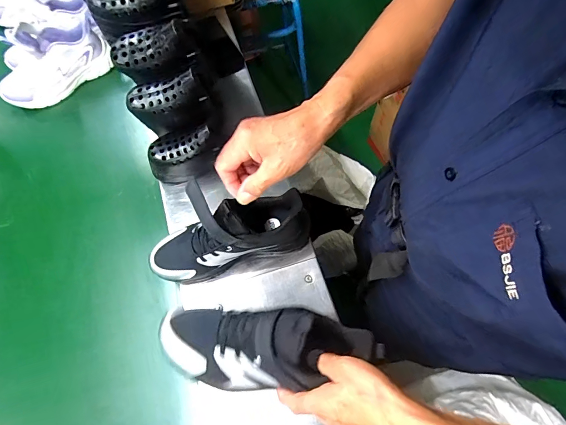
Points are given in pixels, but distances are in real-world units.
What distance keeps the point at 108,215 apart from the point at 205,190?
20.0cm

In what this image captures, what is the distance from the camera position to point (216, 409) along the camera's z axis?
559 millimetres

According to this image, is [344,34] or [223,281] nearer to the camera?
[223,281]

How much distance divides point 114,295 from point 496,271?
1.785ft

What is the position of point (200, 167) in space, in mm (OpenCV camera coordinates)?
(-150, -82, 623)

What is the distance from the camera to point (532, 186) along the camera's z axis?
20.9cm

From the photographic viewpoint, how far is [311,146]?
1.170ft

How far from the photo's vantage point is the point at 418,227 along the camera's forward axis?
329 mm

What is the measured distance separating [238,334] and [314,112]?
26.6 centimetres

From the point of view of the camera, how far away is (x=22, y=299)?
1.951 feet

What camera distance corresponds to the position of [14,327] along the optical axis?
585 mm

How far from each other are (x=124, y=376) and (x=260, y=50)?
4.500 ft

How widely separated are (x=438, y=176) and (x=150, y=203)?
54.7cm

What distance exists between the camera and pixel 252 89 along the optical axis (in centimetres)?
77.5

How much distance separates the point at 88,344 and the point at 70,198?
295 millimetres

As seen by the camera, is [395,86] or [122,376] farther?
[122,376]

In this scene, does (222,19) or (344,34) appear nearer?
(222,19)

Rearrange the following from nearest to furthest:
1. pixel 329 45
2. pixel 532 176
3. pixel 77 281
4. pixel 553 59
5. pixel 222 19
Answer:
pixel 553 59 → pixel 532 176 → pixel 77 281 → pixel 222 19 → pixel 329 45

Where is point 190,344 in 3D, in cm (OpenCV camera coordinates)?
(-11.2, 16.0, 41.9)

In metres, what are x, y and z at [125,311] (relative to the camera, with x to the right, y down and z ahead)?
(-0.257, 0.162, 0.562)

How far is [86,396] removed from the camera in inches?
21.13

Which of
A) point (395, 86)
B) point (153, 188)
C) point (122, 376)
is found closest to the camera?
point (395, 86)

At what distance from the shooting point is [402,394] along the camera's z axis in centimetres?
31.2
